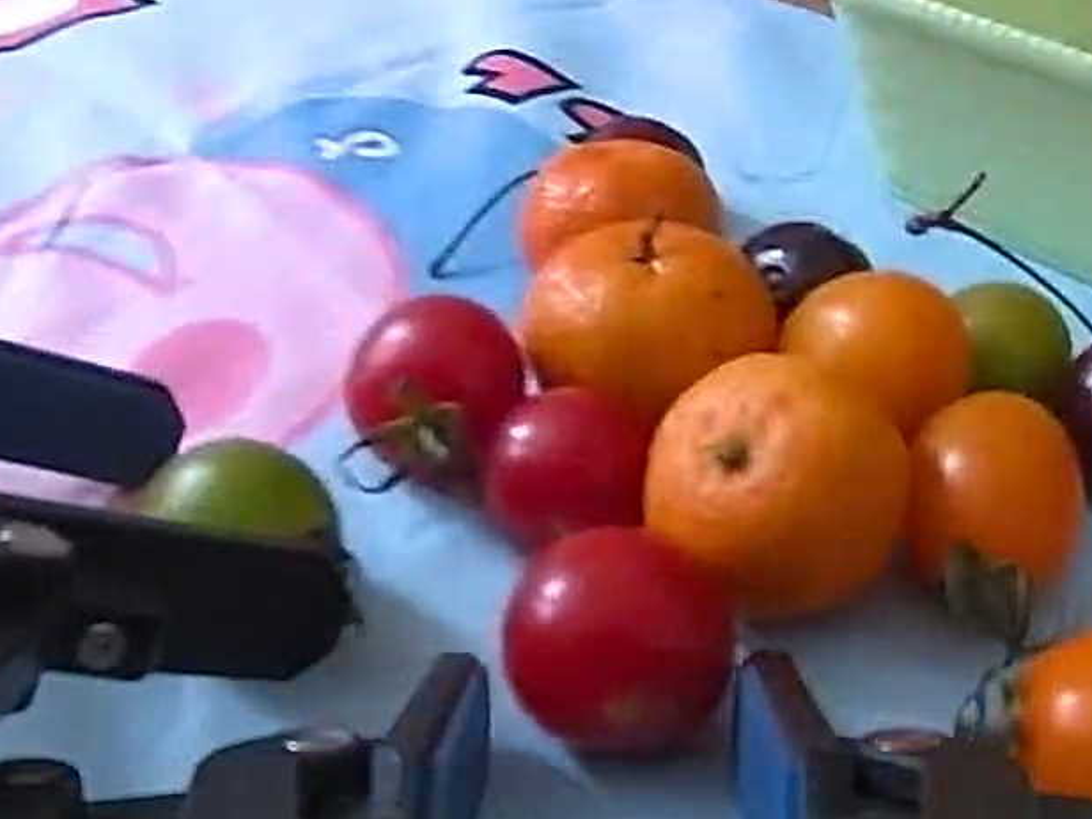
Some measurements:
Find the true width of the red cherry tomato near 621,630.
2.7 cm
Please estimate how far the small green lime near 227,486 lies from the red cherry tomato near 621,630.
5.9 cm
